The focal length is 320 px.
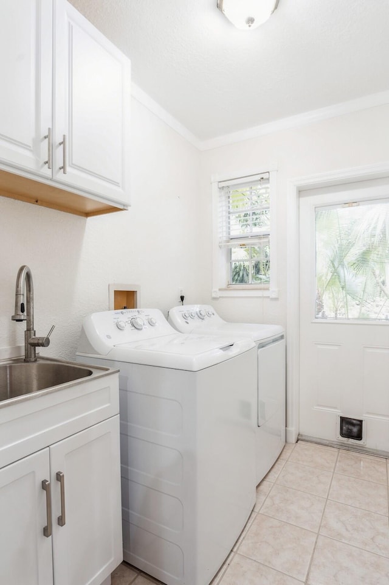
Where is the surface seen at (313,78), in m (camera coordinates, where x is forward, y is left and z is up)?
(2.06, -0.77, 1.38)

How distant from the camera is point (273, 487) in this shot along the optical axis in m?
1.95

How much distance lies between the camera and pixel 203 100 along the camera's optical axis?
228 centimetres

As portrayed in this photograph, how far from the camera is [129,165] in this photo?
5.10ft

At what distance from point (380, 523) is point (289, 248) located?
5.90ft

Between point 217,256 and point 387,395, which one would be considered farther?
point 217,256

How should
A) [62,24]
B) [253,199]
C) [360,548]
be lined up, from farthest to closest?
[253,199] > [360,548] > [62,24]

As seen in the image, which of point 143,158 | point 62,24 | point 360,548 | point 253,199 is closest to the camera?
point 62,24

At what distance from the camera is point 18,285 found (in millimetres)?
1213

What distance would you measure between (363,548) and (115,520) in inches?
45.3

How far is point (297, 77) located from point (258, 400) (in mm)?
2041

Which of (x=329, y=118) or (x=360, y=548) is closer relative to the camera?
(x=360, y=548)

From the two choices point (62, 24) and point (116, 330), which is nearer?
point (62, 24)

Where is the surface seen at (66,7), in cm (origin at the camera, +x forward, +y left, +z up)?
(123, 49, 110)

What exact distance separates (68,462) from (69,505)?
0.14m

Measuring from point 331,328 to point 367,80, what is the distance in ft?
5.66

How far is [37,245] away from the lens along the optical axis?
153cm

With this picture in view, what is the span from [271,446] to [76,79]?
2.30 metres

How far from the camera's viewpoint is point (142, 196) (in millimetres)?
2221

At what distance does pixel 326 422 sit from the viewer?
2.51 meters

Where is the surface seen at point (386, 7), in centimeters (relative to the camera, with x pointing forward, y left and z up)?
(154, -93, 138)

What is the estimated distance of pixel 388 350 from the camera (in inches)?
91.0

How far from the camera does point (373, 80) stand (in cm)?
208
